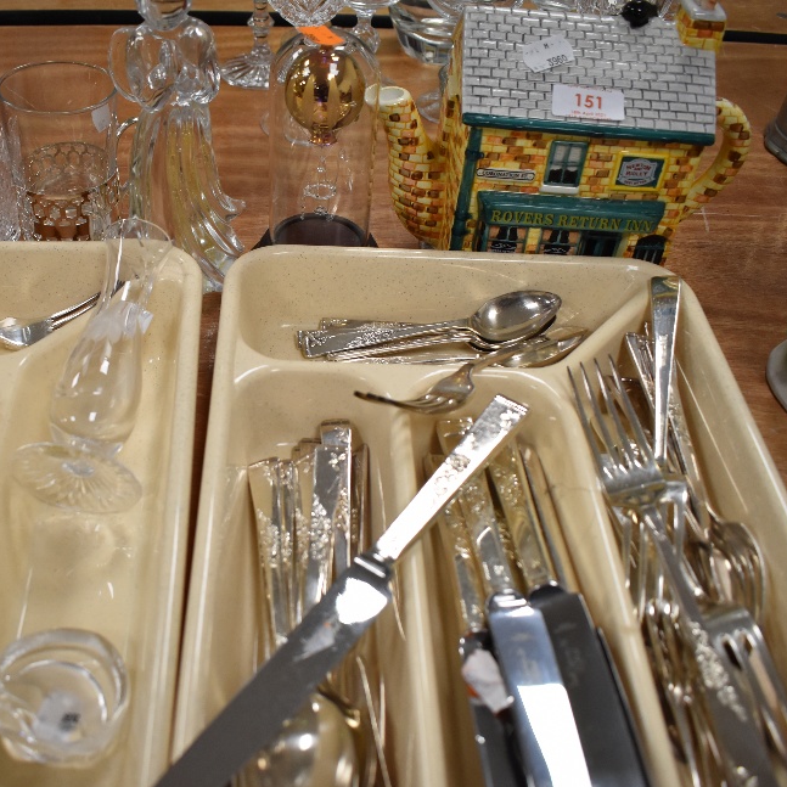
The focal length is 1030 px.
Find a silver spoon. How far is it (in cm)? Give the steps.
Location: (478, 325)
Edge pixels: (301, 344), (558, 308)
Size in the image = √((558 - 301)² + (344 - 308)²) = 260 px
True size ≈ 13.1 cm
Distance from the camera = focal length × true size / size in the image = 1030 × 13.1 / 260 = 51.9 cm
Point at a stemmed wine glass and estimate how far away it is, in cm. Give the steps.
Location: (100, 384)
Edge pixels: (68, 506), (144, 221)
Size in the image = √((144 - 68)² + (506 - 221)²) = 295 px
True size ≈ 13.5 cm
Distance from the camera = focal length × true size / size in the image = 1030 × 13.5 / 295 = 47.1 cm
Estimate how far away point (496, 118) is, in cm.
48.2
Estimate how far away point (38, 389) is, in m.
0.49
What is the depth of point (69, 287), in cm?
53.6
